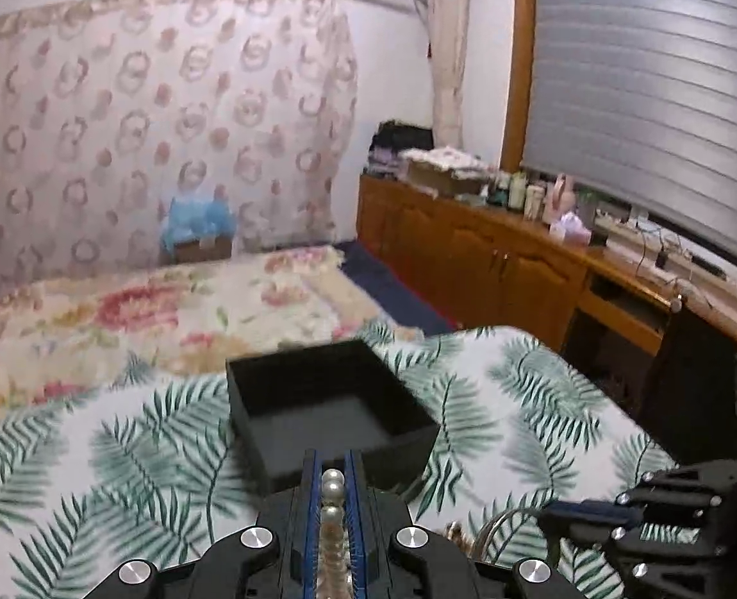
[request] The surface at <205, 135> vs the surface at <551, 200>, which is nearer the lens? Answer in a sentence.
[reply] It's the surface at <551, 200>.
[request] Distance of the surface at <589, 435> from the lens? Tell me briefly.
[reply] Depth: 1ft.
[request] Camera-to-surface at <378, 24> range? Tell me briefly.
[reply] Roughly 6ft from the viewpoint.
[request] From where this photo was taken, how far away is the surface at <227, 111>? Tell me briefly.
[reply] Around 6ft.
